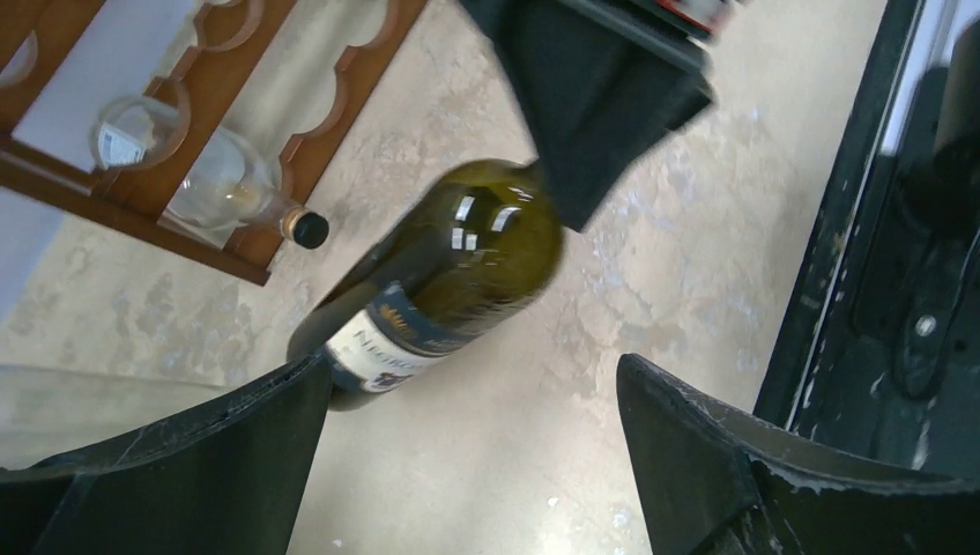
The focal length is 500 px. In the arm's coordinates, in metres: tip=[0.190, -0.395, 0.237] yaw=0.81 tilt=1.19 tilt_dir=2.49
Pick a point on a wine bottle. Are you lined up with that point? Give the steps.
Wine bottle: pixel (460, 266)
Going straight down, the gripper lands at: (568, 421)
Error right in the image ≈ -0.021 m
Error up in the image ≈ 0.053 m
Image right, in the arm's axes = (cos(yaw), sin(yaw)) = (cos(0.81), sin(0.81)) = (0.689, 0.724)
Image up, in the arm's axes = (-sin(yaw), cos(yaw)) = (-0.724, 0.689)
Move = error right × image right + error up × image up = -0.021 × (0.689, 0.724) + 0.053 × (-0.724, 0.689) = (-0.053, 0.021) m
Goal = tip + move = (0.190, -0.395) + (-0.053, 0.021) = (0.137, -0.374) m
Distance to move = √((-0.053)² + 0.021²) = 0.057 m
Lined up (within 0.02 m)? 0.057 ≥ 0.02, so no
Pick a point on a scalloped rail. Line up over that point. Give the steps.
Scalloped rail: pixel (253, 243)
Going straight down, the gripper lands at: (568, 421)
Error right in the image ≈ -0.262 m
Error up in the image ≈ 0.151 m
Image right, in the arm's axes = (cos(yaw), sin(yaw)) = (cos(0.81), sin(0.81)) = (0.689, 0.724)
Image up, in the arm's axes = (-sin(yaw), cos(yaw)) = (-0.724, 0.689)
Move = error right × image right + error up × image up = -0.262 × (0.689, 0.724) + 0.151 × (-0.724, 0.689) = (-0.290, -0.086) m
Goal = tip + move = (0.190, -0.395) + (-0.290, -0.086) = (-0.100, -0.481) m
Distance to move = √((-0.290)² + (-0.086)²) = 0.302 m
Already lined up (within 0.02 m)? 0.302 ≥ 0.02, so no
